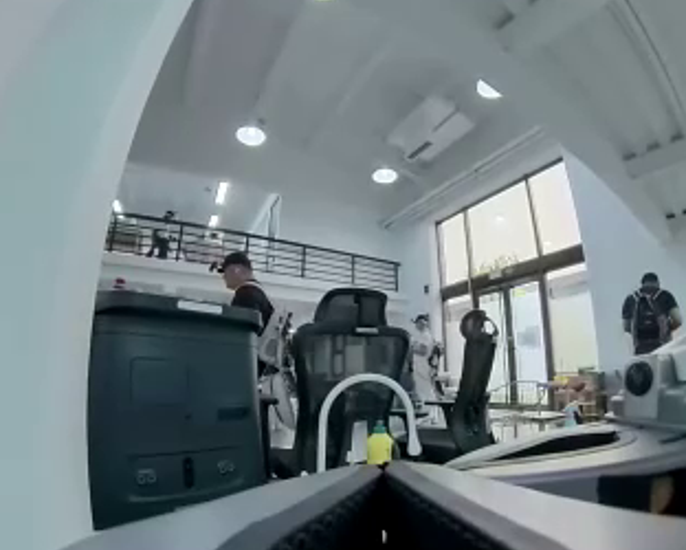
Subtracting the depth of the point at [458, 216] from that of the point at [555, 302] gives -7.3ft.
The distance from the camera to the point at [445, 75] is 14.1ft.
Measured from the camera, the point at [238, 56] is 13.8ft away.
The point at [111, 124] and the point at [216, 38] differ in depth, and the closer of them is the point at [111, 124].
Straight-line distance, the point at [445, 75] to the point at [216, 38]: 10.4ft.
